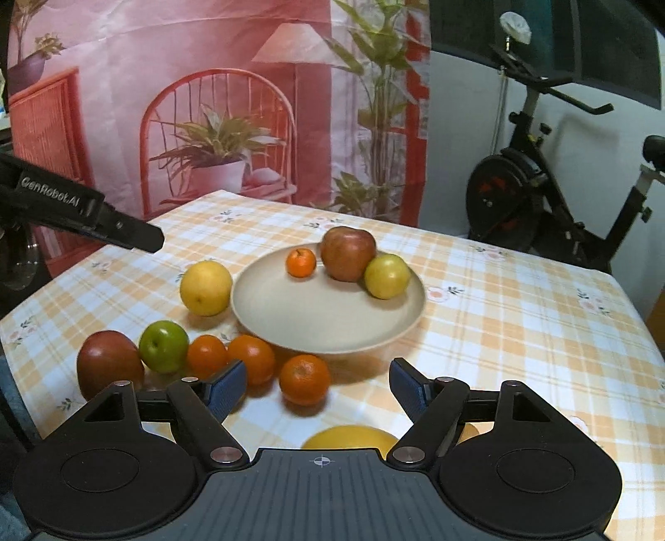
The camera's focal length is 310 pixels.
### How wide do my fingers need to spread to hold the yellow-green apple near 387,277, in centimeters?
4.6 cm.

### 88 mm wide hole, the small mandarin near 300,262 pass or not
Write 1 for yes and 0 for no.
1

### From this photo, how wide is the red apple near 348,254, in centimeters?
6.0 cm.

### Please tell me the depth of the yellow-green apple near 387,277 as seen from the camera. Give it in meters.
0.304 m.

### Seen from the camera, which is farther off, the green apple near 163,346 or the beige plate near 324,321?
The beige plate.

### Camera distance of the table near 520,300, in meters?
0.322 m.

